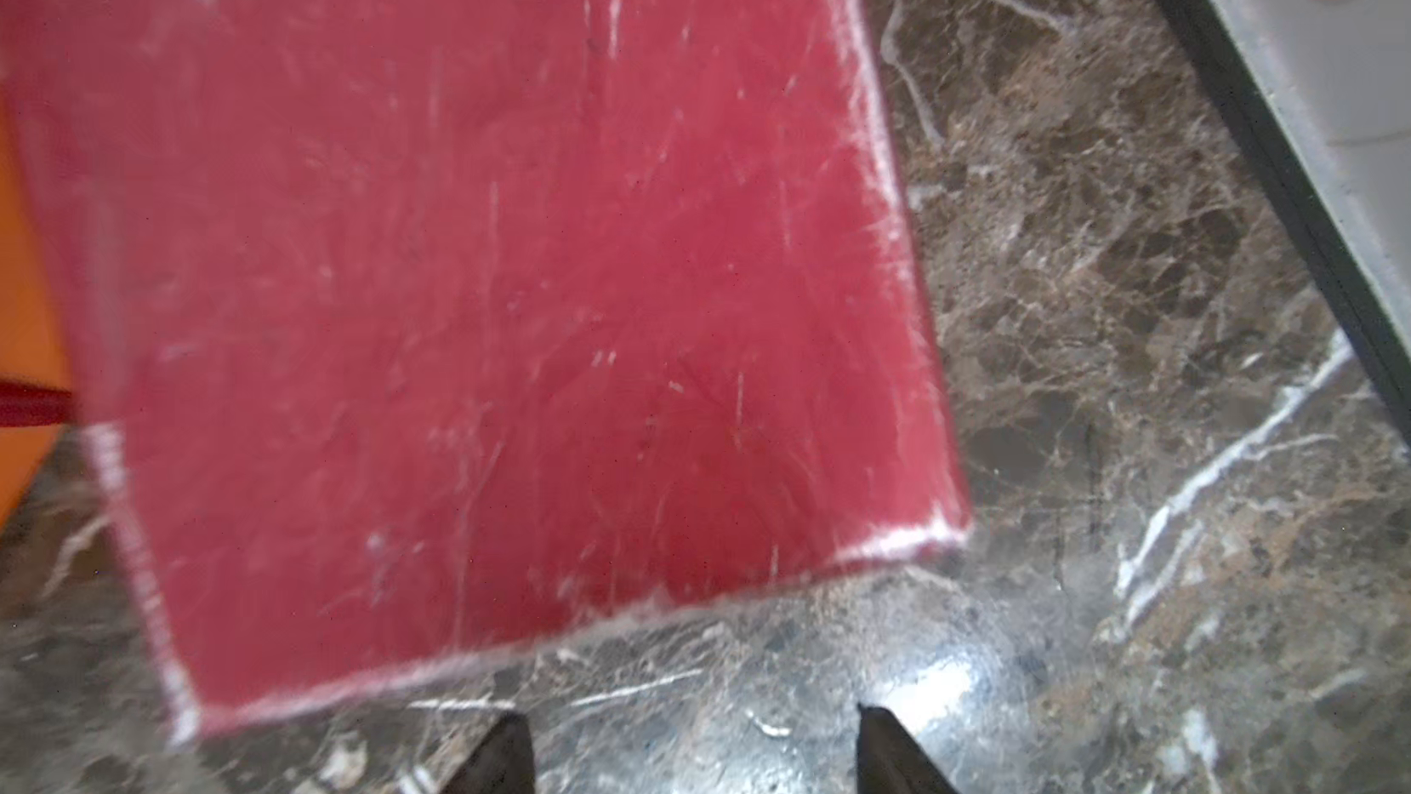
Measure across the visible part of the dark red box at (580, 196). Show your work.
Actual size ≈ 12.5 cm
Opposite edges: (63, 326), (884, 120)
Size in the image = √((884 − 63)² + (326 − 120)²) = 846 px
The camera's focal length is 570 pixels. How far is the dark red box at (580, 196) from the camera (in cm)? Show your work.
Depth = focal length × actual size ÷ size in the image = 570 × 12.5 ÷ 846 = 8.4 cm
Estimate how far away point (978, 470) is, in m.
0.162
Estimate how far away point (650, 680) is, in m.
0.167
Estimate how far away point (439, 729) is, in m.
0.168
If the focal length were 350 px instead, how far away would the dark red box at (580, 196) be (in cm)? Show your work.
Depth = focal length × actual size ÷ size in the image = 350 × 12.5 ÷ 846 = 5.2 cm
